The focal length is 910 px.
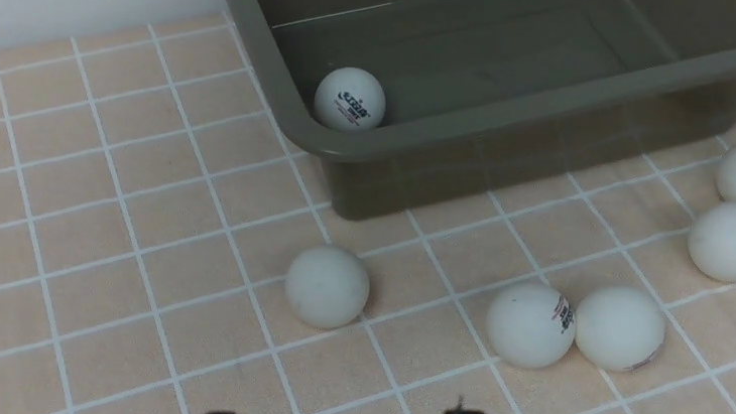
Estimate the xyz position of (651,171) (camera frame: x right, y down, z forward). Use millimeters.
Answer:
(159, -19, 522)

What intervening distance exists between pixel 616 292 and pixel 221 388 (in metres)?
0.187

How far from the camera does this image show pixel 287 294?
42.7 cm

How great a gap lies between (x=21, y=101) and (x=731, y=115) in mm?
401

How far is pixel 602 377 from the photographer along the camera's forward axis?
432 millimetres

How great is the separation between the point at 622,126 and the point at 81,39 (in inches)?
12.87

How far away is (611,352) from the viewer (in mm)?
412

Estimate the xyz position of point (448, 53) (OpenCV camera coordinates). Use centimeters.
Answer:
(4.9, -9.5, 57.4)

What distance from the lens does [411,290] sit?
0.457 metres

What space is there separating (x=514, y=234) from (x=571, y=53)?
153 millimetres

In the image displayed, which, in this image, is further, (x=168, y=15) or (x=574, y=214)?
(x=168, y=15)

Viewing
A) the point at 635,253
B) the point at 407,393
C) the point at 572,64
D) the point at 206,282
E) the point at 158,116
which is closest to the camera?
the point at 407,393

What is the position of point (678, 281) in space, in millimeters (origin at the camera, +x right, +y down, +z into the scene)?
(158, 38, 472)

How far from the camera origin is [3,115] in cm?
51.9

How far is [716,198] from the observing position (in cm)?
51.2

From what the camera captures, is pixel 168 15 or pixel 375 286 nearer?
pixel 375 286

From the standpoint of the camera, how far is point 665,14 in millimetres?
588

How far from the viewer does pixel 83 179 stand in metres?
0.491

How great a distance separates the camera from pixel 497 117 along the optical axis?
0.413m

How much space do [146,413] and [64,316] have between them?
0.227 feet

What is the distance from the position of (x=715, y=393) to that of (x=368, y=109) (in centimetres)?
22.4

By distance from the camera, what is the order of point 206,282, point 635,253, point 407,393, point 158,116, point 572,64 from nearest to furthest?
point 407,393 < point 206,282 < point 635,253 < point 158,116 < point 572,64

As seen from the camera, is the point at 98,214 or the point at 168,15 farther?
the point at 168,15
